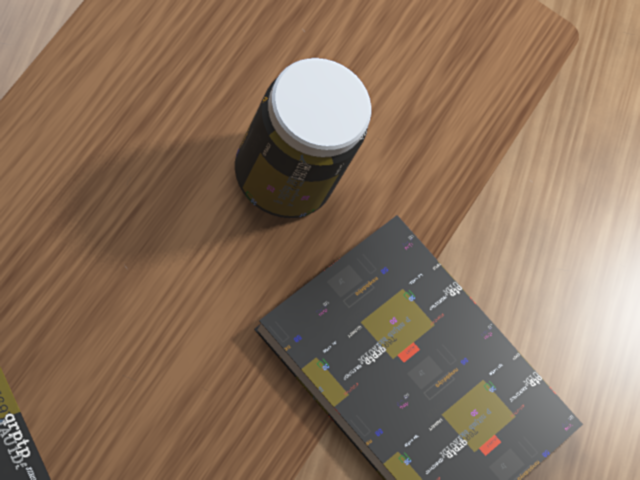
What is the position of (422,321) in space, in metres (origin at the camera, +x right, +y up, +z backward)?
(0.073, -0.058, -1.379)

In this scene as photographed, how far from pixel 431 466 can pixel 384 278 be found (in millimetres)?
141

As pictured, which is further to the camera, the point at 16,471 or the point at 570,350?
the point at 570,350

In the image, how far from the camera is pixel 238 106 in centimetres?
143.1

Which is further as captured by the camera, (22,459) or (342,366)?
(342,366)

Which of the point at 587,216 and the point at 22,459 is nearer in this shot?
the point at 22,459

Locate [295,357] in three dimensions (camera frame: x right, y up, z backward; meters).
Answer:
(-0.017, -0.081, -1.343)

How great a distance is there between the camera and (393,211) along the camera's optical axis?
56.25 inches

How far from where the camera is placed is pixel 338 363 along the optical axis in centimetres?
135.0

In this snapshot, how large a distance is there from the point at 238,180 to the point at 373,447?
0.22m

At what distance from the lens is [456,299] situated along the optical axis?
1.39 m

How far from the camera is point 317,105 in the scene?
1314 millimetres

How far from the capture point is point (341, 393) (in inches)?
52.81

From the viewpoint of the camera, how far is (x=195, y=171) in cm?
140.1

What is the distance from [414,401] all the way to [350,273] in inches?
4.05

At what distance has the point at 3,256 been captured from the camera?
4.391ft

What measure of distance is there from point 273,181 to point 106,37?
18.0 cm
